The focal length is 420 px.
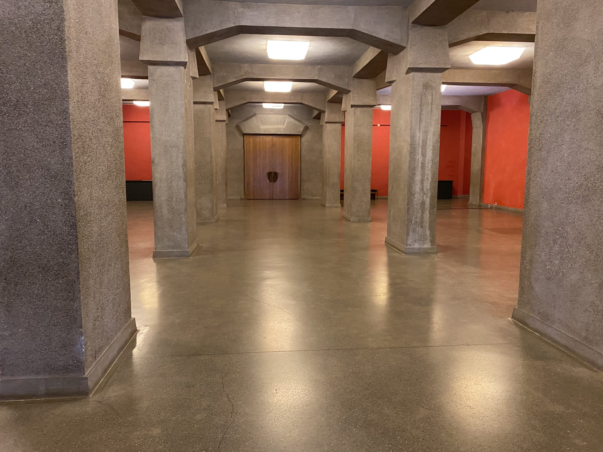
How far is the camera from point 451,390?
263cm

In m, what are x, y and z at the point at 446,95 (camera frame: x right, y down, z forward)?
(5.11, -4.58, 14.91)

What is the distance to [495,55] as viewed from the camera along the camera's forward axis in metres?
8.73

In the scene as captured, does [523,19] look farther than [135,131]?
No

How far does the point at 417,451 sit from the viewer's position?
208 centimetres

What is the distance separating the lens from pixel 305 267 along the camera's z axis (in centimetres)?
591

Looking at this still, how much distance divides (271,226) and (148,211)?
5.83 metres

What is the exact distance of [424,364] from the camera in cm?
299

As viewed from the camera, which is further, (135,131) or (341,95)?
(135,131)

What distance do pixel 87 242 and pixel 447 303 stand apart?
3.39 metres

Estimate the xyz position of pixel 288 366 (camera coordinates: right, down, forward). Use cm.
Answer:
(-9, 97, 293)

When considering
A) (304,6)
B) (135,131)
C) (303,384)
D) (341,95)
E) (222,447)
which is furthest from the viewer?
(135,131)

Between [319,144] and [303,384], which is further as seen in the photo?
[319,144]

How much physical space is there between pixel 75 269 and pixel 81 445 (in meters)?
0.94

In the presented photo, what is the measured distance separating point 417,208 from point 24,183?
5488mm

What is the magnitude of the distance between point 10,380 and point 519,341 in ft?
11.7

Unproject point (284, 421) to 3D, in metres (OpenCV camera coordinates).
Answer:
(-0.09, 1.06, 2.30)

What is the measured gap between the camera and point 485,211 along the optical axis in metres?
14.0

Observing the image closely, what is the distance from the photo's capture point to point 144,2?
546 centimetres

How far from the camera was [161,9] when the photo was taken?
227 inches

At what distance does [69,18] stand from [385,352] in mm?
2965

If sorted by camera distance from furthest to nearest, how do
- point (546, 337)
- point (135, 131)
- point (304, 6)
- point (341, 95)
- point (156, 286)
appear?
1. point (135, 131)
2. point (341, 95)
3. point (304, 6)
4. point (156, 286)
5. point (546, 337)

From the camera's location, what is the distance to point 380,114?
744 inches
